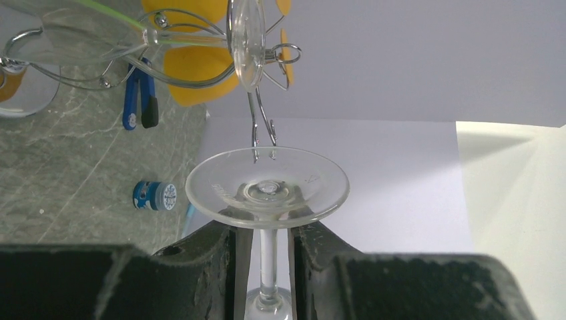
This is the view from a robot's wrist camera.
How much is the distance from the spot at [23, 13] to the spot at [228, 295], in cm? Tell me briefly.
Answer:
The vector from the spot at [23, 13] to the spot at [228, 295] has a length of 47.3cm.
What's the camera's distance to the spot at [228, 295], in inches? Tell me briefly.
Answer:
Measured from the camera, the spot at [228, 295] is 3.3in away.
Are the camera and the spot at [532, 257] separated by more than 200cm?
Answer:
No
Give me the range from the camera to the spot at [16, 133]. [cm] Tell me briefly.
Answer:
In this image, the depth of the spot at [16, 133] is roughly 37.0cm.
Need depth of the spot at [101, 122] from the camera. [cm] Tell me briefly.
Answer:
From the viewpoint of this photo, the spot at [101, 122] is 51.9cm away.
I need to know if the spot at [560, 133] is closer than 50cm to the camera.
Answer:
No
